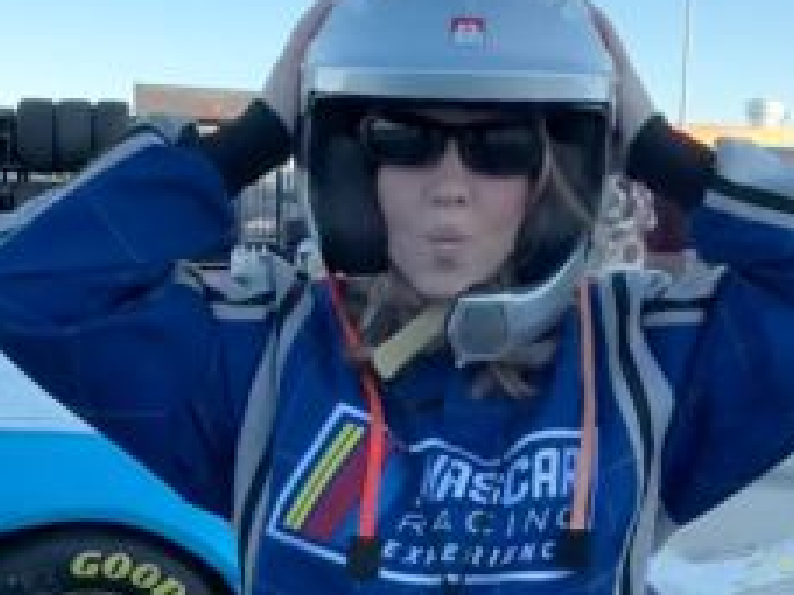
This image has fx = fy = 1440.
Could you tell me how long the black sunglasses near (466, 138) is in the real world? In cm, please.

It's about 15.6 centimeters long.

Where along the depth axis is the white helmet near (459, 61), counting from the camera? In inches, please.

The white helmet near (459, 61) sits about 47.9 inches away.

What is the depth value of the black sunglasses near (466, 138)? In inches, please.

It's roughly 48.8 inches from the lens.

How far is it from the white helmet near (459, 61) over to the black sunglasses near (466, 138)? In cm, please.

About 6.6 centimeters apart.

